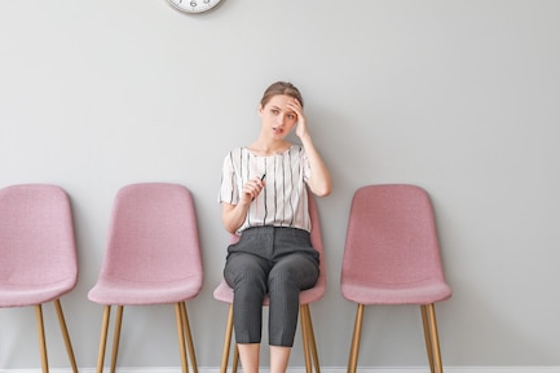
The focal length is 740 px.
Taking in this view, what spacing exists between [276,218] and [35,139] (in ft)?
3.69

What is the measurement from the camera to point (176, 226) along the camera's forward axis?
128 inches

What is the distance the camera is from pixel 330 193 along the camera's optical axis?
321 cm

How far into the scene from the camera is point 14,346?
3298 mm

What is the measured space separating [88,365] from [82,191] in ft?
2.53

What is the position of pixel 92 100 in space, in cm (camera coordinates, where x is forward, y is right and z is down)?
(325, -81, -37)

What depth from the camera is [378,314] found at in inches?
129

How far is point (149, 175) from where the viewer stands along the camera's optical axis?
3272 millimetres

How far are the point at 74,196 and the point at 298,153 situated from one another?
1.00 m

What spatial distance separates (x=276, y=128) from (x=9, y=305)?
125 cm

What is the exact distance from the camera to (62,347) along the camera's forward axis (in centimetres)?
330

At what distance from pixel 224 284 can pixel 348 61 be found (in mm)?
1092

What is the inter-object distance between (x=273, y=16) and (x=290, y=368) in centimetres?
154

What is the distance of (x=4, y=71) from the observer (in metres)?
3.25

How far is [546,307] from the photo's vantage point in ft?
10.6

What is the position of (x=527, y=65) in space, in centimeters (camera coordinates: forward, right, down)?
(318, 108, -53)

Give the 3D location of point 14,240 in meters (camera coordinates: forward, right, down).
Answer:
(3.25, -1.14, 0.23)

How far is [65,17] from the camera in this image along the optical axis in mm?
3230
